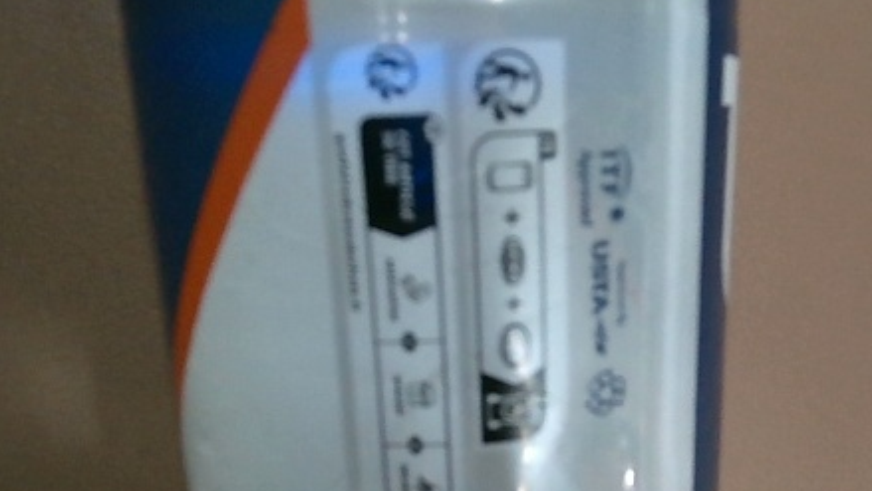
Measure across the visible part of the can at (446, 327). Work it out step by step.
Physical span ≈ 6.5 cm
Endpoints: (171, 327), (722, 327)
Span in the image = 722 − 171 = 551 px
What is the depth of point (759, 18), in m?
0.166
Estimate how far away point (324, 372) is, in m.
0.076
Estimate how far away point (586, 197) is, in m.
0.076
